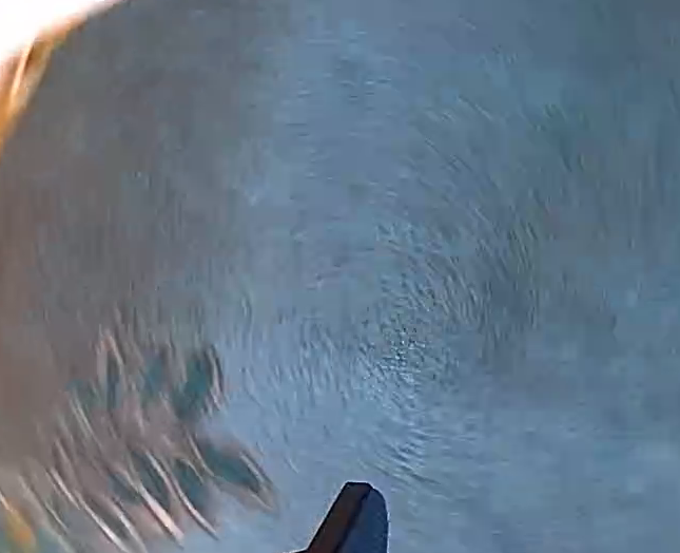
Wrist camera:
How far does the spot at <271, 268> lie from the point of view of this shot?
approx. 21.1 cm
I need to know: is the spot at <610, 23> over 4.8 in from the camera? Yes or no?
yes
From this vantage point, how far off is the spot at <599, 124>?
approx. 16.3 cm
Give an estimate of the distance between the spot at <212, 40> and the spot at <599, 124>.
approx. 14.2 cm
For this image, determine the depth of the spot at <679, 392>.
approx. 15.2 cm
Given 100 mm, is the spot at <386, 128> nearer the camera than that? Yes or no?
no
